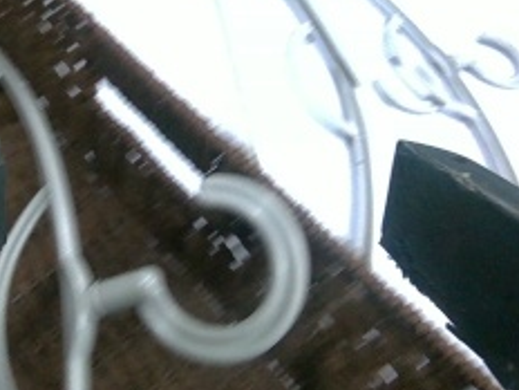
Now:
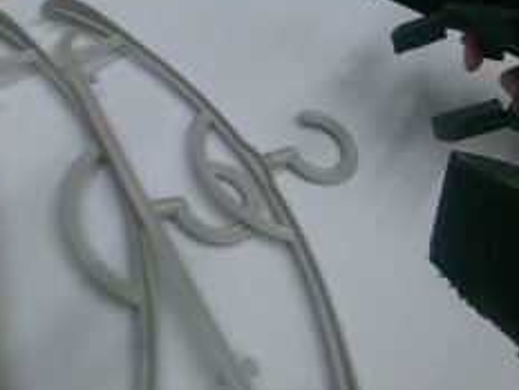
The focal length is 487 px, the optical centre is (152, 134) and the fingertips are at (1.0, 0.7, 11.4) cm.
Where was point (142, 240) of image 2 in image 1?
[354, 94]
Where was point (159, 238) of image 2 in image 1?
[367, 95]
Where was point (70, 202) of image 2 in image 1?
[294, 58]
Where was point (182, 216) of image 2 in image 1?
[380, 86]
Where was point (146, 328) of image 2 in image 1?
[361, 150]
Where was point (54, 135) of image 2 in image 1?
[273, 12]
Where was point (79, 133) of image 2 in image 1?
[293, 14]
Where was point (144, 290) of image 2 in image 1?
[357, 127]
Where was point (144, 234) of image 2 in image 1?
[356, 90]
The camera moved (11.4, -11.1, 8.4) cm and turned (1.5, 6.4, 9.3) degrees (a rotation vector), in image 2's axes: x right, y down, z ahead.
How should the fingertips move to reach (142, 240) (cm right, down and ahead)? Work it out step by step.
In image 1: (354, 94)
Lens distortion: small
Without the rotation = (354, 94) rotated by (-1.5, -6.4, -9.3) degrees = (285, 82)
Parallax in y = 82 - 240 = -158 px
Pixels from centre = 82 - 134 = -52 px
Depth = (focal length × move down - pixels from centre × move ahead) / parallax = (487 × (-11.1) - (-52) × 8.4) / (-158) = (-5405.7 - (-436.8)) / (-158) = -4968.9 / (-158) = 31.4 cm
Right of the camera = (x - centre x) × depth / focal length = (142 - 152) × 31.4 / 487 = -0.6 cm
Down from the camera = (y - centre y) × depth / focal length = (240 - 134) × 31.4 / 487 = 6.8 cm
Offset = (right, down, depth) - fingertips = (-0.6, 6.8, 31.4) - (1.0, 0.7, 11.4) = (-1.6, 6.1, 20.0) cm
Between the fingers? no
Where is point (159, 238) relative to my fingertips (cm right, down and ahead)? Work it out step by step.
In image 1: (367, 95)
Lens distortion: small
Without the rotation = (367, 95) rotated by (-1.5, -6.4, -9.3) degrees = (297, 81)
Parallax in y = 81 - 238 = -157 px
Pixels from centre = 81 - 134 = -53 px
Depth = (focal length × move down - pixels from centre × move ahead) / parallax = (487 × (-11.1) - (-53) × 8.4) / (-157) = (-5405.7 - (-445.2)) / (-157) = -4960.5 / (-157) = 31.6 cm
Right of the camera = (x - centre x) × depth / focal length = (159 - 152) × 31.6 / 487 = 0.5 cm
Down from the camera = (y - centre y) × depth / focal length = (238 - 134) × 31.6 / 487 = 6.7 cm
Offset = (right, down, depth) - fingertips = (0.5, 6.7, 31.6) - (1.0, 0.7, 11.4) = (-0.5, 6.0, 20.2) cm
Between the fingers? no
